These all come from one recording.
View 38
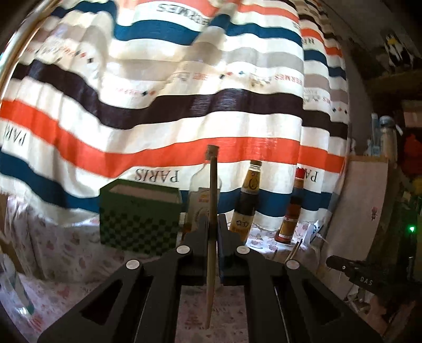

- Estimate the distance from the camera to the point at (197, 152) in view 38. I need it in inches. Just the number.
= 15.4
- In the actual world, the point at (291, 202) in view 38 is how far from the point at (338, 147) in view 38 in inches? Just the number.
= 10.6
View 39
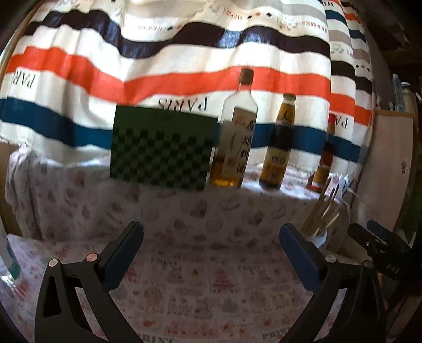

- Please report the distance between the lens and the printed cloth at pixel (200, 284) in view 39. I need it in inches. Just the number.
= 9.3
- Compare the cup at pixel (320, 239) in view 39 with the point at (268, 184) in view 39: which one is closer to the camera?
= cup at pixel (320, 239) in view 39
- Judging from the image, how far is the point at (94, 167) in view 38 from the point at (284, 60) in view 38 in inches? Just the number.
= 23.5
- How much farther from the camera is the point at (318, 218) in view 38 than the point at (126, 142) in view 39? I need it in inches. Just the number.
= 10.1
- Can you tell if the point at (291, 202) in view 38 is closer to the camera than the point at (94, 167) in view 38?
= No
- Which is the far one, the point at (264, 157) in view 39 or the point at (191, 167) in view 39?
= point at (264, 157) in view 39
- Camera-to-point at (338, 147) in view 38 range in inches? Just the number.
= 17.2
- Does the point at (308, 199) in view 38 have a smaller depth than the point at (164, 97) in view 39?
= No
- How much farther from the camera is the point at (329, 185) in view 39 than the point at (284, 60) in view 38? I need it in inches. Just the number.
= 4.7
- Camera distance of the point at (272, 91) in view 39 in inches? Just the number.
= 12.9
